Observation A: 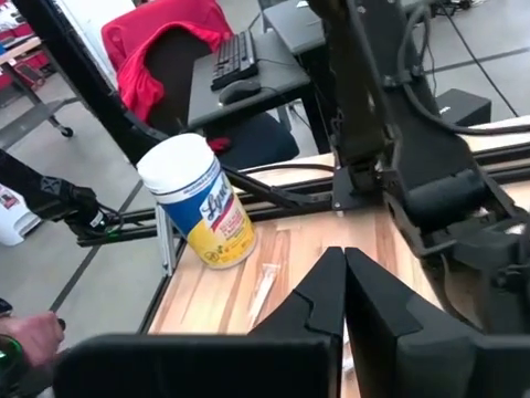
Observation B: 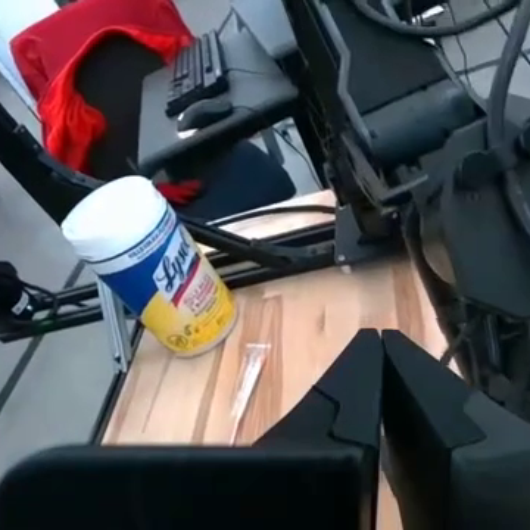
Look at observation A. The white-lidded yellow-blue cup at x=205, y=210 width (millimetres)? 105 millimetres wide.
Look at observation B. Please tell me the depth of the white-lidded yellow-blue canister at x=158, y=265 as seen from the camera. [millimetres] The white-lidded yellow-blue canister at x=158, y=265 sits about 516 millimetres away.
